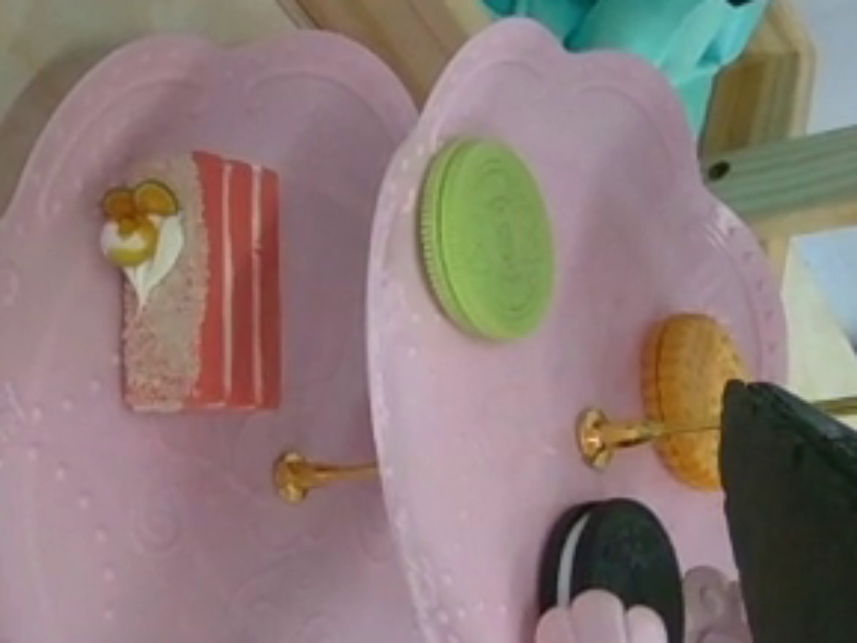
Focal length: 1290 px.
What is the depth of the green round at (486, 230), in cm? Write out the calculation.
Real size ≈ 4.4 cm
Edges: (486, 140), (486, 339)
Apparent size = 339 - 140 = 199 px
Distance = focal length · real size / apparent size = 1290 · 4.4 / 199 = 28.5 cm
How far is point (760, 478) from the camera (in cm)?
13.5
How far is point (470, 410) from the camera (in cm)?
27.3
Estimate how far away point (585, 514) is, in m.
0.29
